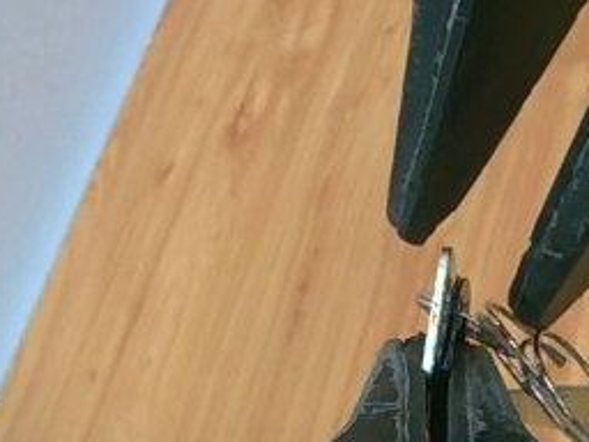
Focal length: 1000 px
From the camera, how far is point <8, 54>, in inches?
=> 30.2 inches
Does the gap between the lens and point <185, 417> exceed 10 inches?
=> Yes
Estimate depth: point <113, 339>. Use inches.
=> 26.4 inches
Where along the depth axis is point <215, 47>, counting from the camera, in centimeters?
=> 75.6 centimeters
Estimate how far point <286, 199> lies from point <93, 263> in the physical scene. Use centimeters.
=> 18.0 centimeters
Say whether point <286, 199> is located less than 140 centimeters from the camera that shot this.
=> Yes
